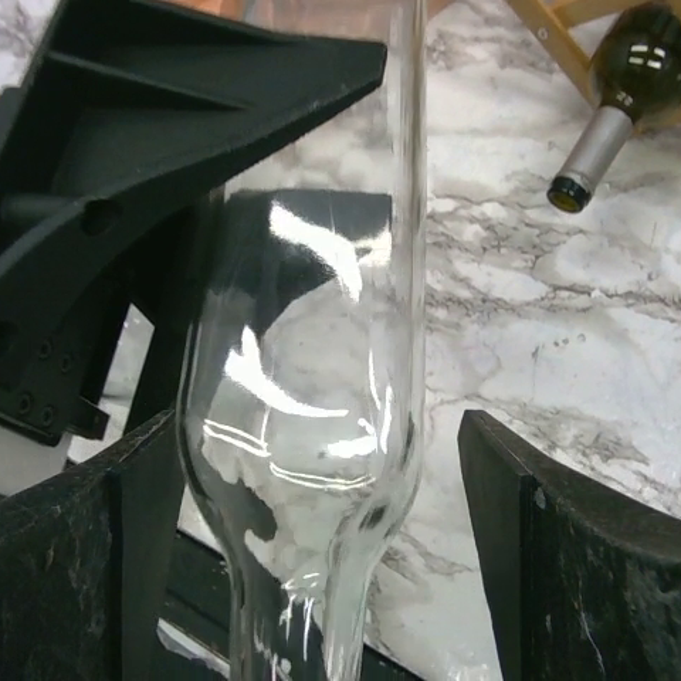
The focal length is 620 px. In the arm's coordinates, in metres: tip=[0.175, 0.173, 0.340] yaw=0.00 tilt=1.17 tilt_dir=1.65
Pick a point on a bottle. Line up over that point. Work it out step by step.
Bottle: at (647, 63)
Spot straight below the gripper: (326, 422)
Gap right in the image ≈ 0.164 m
Gap up in the image ≈ 0.268 m
Image right, in the arm's axes = (cos(yaw), sin(yaw)) = (cos(0.00), sin(0.00)) = (1.000, 0.000)
Image up, in the arm's axes = (-sin(yaw), cos(yaw)) = (0.000, 1.000)
Move = gap right * image right + gap up * image up = 0.164 * (1.000, 0.000) + 0.268 * (0.000, 1.000) = (0.164, 0.268) m
Target = tip + move = (0.175, 0.173) + (0.164, 0.268) = (0.339, 0.441) m
Length of the move = sqrt(0.164^2 + 0.268^2) = 0.314 m
Lined up already (within 0.02 m)? 0.314 >= 0.02, so no
